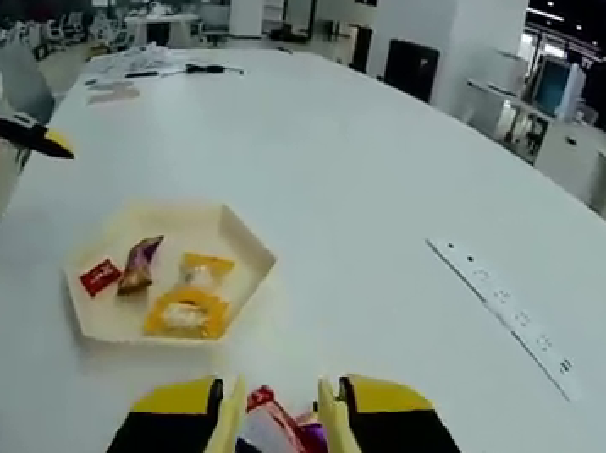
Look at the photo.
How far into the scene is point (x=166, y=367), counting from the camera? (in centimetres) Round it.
around 27 centimetres

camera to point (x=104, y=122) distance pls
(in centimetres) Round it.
around 69 centimetres

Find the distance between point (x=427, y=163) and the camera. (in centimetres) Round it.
around 72 centimetres

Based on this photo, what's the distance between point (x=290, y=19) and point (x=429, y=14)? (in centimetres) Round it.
around 450 centimetres

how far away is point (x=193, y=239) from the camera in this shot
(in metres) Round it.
around 0.40 metres

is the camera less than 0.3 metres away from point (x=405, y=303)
no

